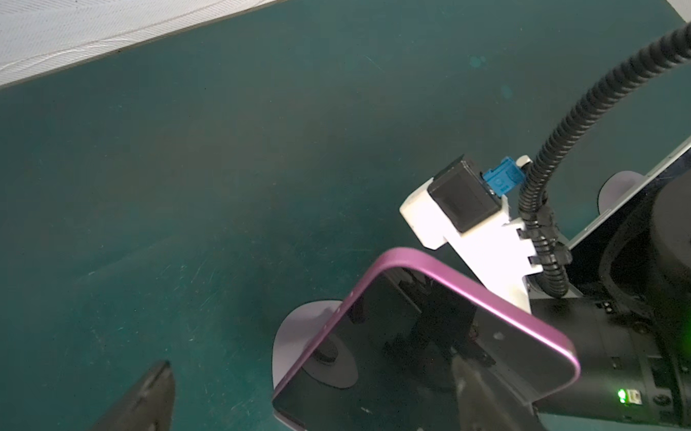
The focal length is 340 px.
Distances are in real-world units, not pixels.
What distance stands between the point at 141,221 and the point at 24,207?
8.3 cm

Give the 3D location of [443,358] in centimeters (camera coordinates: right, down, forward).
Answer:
(3.3, 4.6, 12.7)

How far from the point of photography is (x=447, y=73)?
35.4 centimetres

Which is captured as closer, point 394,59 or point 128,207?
point 128,207

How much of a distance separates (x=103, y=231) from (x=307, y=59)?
223 mm

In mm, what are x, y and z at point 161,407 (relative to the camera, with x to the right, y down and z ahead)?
(-46, 44, 85)

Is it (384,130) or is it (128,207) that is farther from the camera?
(384,130)

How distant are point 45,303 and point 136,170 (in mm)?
106

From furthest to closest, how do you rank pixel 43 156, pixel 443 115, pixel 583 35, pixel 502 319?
pixel 583 35 > pixel 443 115 > pixel 43 156 > pixel 502 319

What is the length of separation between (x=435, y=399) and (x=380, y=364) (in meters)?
0.02

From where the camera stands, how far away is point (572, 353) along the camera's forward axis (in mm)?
111

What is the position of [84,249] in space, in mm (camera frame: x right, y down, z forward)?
(-192, 23, 239)

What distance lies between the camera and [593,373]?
185 mm

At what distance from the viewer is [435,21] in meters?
0.37

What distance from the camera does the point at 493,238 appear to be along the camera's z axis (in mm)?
195

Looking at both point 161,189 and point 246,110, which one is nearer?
point 161,189

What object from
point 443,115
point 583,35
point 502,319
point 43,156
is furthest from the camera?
point 583,35

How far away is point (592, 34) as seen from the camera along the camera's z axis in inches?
16.35

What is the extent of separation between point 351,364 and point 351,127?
212mm

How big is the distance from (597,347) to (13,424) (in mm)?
339

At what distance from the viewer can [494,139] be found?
0.35m

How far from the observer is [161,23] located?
0.934 feet

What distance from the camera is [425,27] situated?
0.36m
